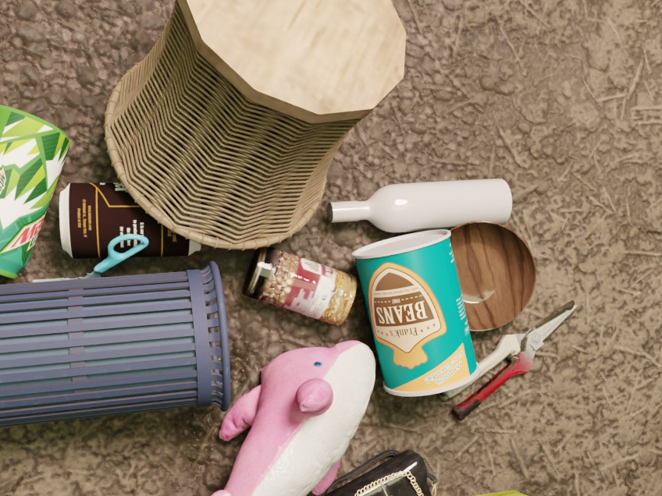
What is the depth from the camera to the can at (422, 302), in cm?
72.5
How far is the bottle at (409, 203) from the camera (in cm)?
76.8
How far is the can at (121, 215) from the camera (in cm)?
69.1
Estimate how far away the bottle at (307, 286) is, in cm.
73.2
